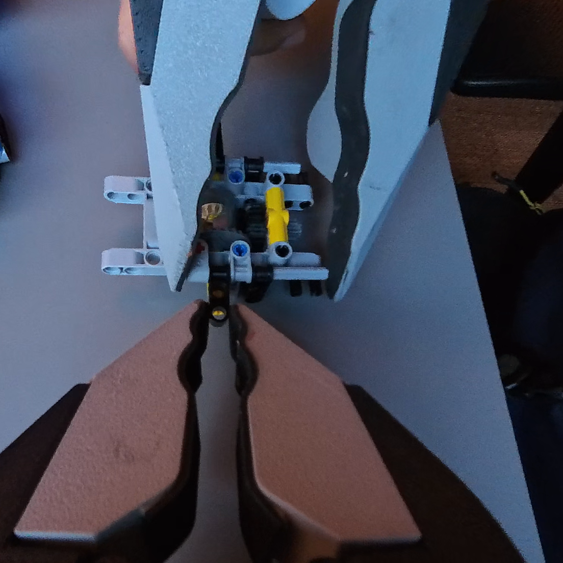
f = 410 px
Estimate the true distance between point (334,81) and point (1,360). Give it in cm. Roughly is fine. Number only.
16
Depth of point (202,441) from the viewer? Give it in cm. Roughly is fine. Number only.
14
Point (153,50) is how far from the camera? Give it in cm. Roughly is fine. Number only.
12
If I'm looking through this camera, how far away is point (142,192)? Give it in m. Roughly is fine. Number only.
0.16
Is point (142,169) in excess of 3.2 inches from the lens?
Yes
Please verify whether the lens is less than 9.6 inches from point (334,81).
Yes
